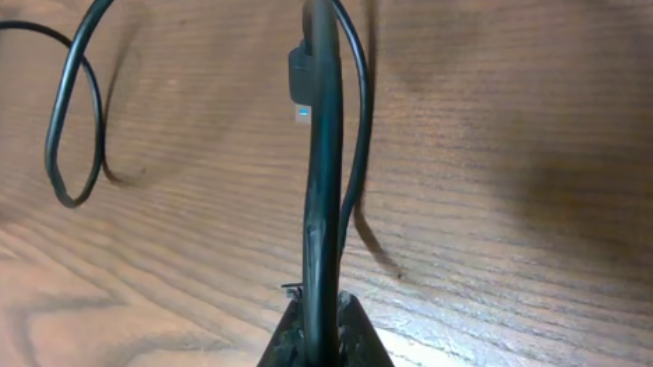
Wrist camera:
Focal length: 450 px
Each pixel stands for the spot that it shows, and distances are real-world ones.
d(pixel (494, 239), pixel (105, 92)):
24.6 centimeters
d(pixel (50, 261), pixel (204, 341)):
13.8 centimeters
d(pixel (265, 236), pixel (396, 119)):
8.1 centimeters
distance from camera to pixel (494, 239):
16.7 centimeters
